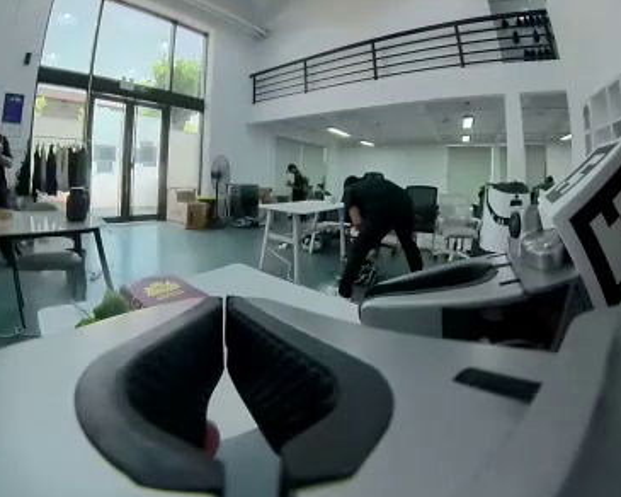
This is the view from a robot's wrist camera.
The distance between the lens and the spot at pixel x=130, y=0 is 241 centimetres.
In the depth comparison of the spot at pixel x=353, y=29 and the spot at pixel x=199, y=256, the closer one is the spot at pixel x=199, y=256.
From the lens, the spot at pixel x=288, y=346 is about 8 centimetres away.
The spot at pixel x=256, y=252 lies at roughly 358 centimetres from the camera.
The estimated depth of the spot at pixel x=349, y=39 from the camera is 408 centimetres.
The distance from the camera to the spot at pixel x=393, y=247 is 431 centimetres.
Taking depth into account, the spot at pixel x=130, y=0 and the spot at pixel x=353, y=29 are 440 centimetres apart.
